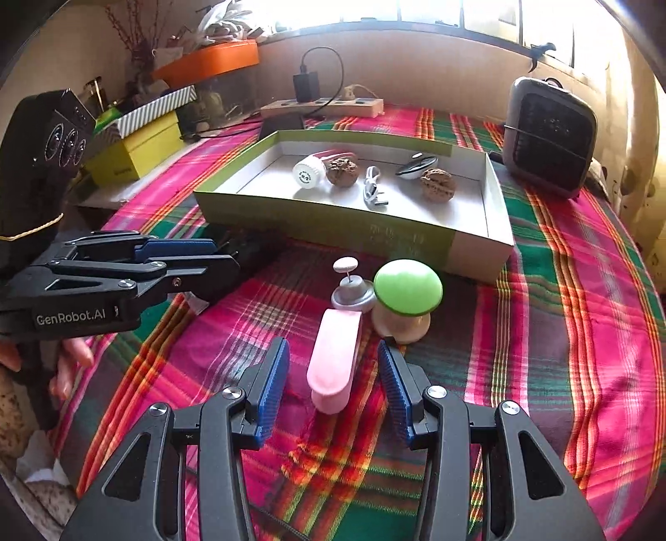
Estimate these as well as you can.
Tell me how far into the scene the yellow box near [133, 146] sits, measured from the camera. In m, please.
Roughly 0.317 meters

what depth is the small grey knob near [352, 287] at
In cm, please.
Roughly 13.0 centimeters

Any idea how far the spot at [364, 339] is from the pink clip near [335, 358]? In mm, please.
Roughly 33 millimeters

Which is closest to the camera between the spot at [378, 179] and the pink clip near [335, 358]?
The pink clip near [335, 358]

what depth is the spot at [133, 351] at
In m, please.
Roughly 0.135 meters

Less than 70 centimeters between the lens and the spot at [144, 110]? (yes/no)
Yes

